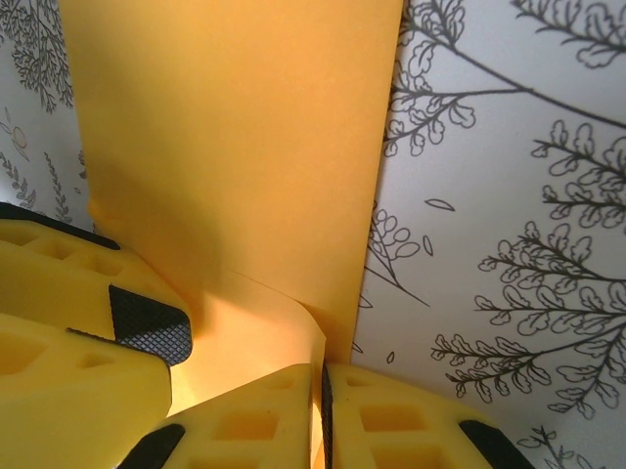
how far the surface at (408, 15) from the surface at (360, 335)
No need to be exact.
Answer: approximately 6 cm
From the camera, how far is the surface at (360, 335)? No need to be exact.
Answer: approximately 8 cm
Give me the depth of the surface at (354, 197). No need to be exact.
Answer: approximately 7 cm
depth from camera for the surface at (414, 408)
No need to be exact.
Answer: approximately 7 cm
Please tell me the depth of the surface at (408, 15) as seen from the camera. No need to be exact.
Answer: approximately 6 cm
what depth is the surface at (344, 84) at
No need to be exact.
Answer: approximately 7 cm
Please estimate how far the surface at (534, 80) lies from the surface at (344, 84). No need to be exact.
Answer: approximately 3 cm
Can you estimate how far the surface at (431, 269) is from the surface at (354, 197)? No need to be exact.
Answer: approximately 2 cm
